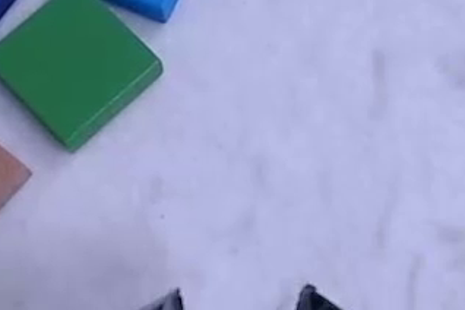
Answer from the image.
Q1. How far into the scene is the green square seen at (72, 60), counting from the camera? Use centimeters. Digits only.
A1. 18.4

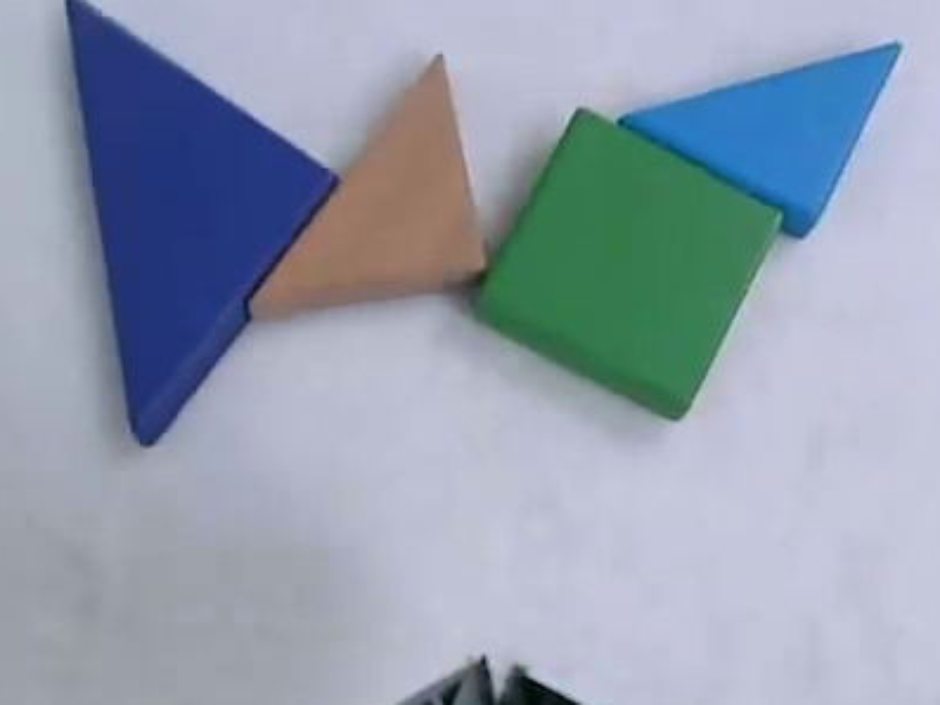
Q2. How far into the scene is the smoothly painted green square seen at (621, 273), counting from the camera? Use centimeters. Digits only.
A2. 16.5

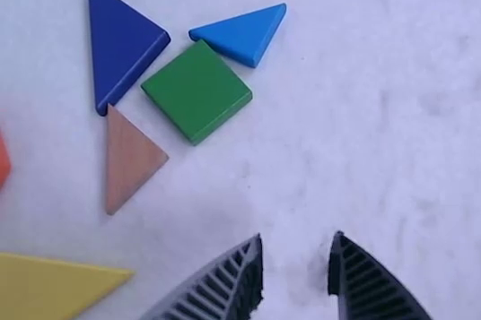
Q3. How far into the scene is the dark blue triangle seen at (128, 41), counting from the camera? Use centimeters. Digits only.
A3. 18.9

